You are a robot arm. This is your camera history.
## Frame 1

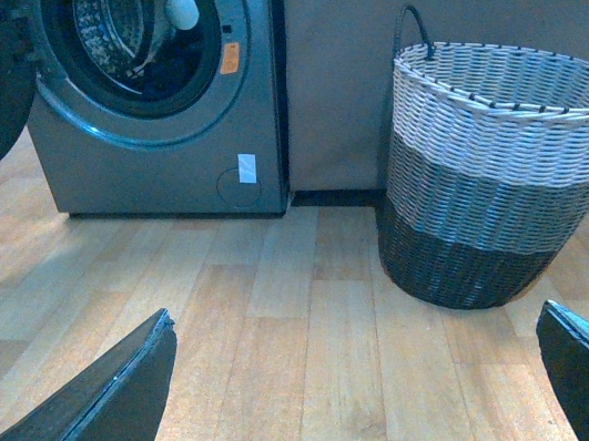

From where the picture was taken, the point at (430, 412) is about 67.1 centimeters away.
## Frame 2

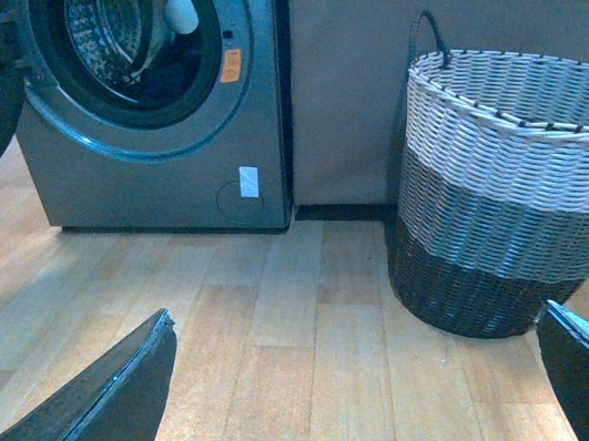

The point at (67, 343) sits 83.0 centimeters from the camera.
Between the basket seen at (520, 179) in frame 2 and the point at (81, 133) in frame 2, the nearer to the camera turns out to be the basket seen at (520, 179) in frame 2.
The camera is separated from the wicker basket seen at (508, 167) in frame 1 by 67.6 centimeters.
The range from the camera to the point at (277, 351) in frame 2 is 79.1 centimeters.
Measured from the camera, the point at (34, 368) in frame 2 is 78.1 centimeters away.
